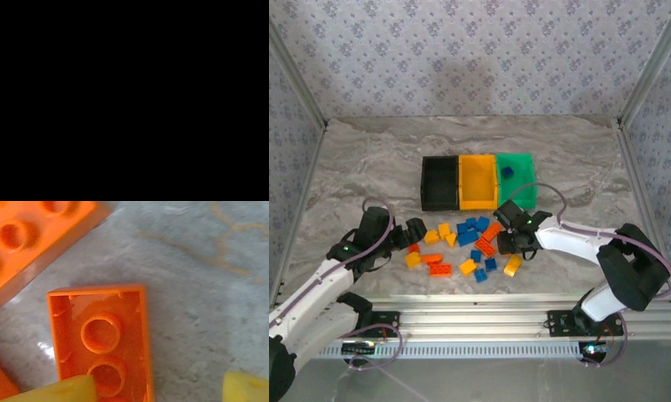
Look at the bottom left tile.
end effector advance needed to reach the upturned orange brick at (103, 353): 0.9 centimeters.
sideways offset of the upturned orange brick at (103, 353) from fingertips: 2.0 centimeters left.
